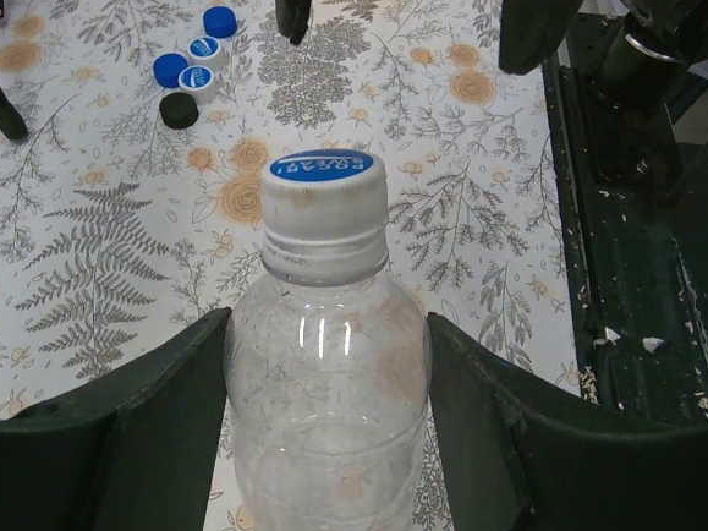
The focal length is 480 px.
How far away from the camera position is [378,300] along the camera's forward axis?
12.2 centimetres

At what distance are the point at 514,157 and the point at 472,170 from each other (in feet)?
0.126

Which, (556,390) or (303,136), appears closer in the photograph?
(556,390)

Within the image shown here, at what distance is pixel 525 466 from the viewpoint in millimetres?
71

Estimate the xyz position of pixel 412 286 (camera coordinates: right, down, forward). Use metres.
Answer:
(0.040, 0.015, 0.333)

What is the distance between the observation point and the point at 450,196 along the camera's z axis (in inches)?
14.54

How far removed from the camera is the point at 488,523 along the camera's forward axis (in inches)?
3.47

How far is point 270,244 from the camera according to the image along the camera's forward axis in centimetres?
11.4

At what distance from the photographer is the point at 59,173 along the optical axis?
0.358 metres

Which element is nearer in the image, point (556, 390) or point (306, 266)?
point (556, 390)

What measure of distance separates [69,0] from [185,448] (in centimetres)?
51.5

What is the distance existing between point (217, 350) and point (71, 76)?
394 mm

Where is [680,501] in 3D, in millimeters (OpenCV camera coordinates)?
(30, 21, 44)

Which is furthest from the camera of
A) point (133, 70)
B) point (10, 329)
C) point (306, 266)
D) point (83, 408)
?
point (133, 70)

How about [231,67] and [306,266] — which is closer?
[306,266]

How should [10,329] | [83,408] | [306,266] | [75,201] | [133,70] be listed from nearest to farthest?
1. [83,408]
2. [306,266]
3. [10,329]
4. [75,201]
5. [133,70]

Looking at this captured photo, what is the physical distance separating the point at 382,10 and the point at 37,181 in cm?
34.4

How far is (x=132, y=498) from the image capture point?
0.076 meters

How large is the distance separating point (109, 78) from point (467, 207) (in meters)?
0.323

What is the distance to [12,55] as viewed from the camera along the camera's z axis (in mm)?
412

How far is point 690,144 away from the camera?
1.331ft

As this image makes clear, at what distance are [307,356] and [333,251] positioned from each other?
2.7 cm

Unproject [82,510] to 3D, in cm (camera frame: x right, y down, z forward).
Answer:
(-3.7, 3.3, 6.2)
